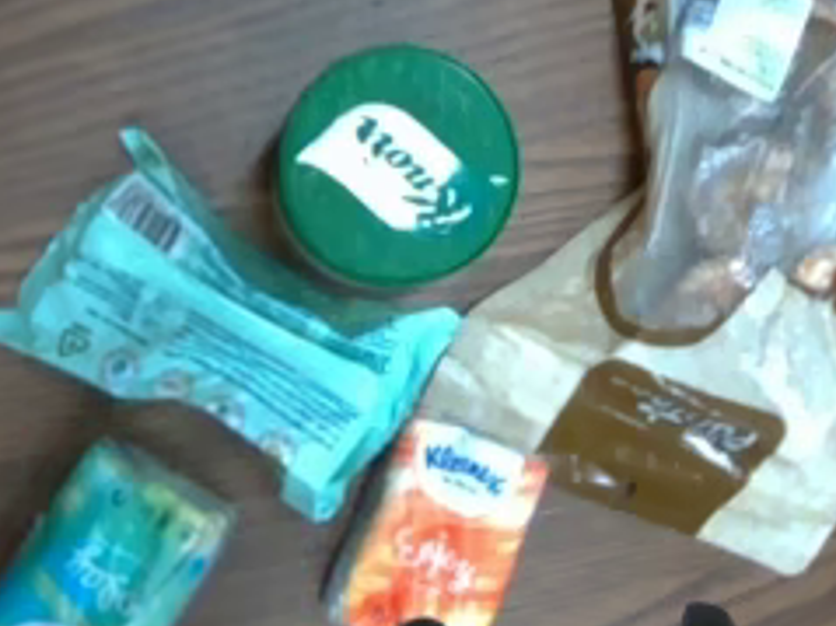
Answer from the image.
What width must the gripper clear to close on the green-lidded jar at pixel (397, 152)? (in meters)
0.065 m wide.

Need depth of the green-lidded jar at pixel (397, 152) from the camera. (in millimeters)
Close to 306 mm.

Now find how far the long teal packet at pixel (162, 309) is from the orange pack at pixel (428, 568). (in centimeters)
approx 11.7 cm

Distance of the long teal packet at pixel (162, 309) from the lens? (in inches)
Somewhere near 13.6 in.

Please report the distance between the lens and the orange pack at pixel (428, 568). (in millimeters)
I'd say 365 mm.

